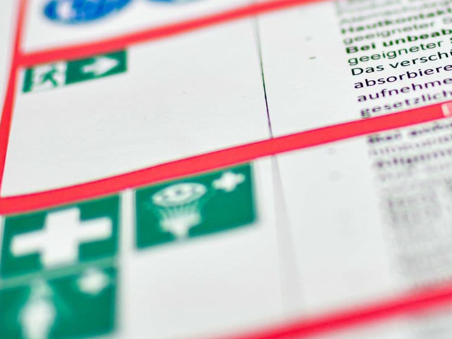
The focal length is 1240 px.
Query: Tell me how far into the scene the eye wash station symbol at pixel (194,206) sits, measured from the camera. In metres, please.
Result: 0.19 m
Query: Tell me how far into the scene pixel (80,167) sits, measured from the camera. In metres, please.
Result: 0.20 m
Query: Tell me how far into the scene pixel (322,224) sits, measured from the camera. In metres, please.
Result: 0.18 m
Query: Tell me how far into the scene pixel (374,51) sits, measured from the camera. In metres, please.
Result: 0.21 m
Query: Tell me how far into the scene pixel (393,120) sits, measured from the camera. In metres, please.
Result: 0.19 m
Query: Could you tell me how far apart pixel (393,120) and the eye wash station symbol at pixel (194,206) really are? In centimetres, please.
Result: 3 cm
